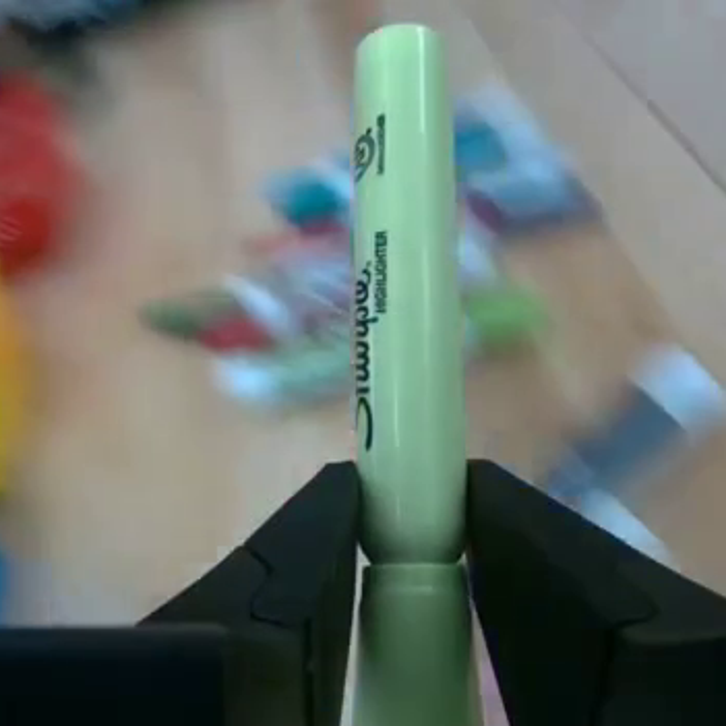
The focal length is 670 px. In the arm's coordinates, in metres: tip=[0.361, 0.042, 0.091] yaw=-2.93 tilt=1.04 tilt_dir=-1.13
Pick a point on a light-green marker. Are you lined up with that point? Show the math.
Light-green marker: pixel (410, 311)
Where the gripper would land if it went straight down: (415, 495)
Error right in the picture: about 0.007 m
Error up in the picture: about 0.021 m
Picture right, in the arm's axes = (cos(yaw), sin(yaw)) = (cos(-2.93), sin(-2.93)) = (-0.978, -0.210)
Picture up, in the arm's axes = (-sin(yaw), cos(yaw)) = (0.210, -0.978)
Move = error right * picture right + error up * picture up = 0.007 * (-0.978, -0.210) + 0.021 * (0.210, -0.978) = (-0.002, -0.022) m
Goal = tip + move = (0.361, 0.042) + (-0.002, -0.022) = (0.359, 0.020) m
Distance to move = sqrt((-0.002)^2 + (-0.022)^2) = 0.022 m
Lined up (within 0.02 m)? 0.022 >= 0.02, so no
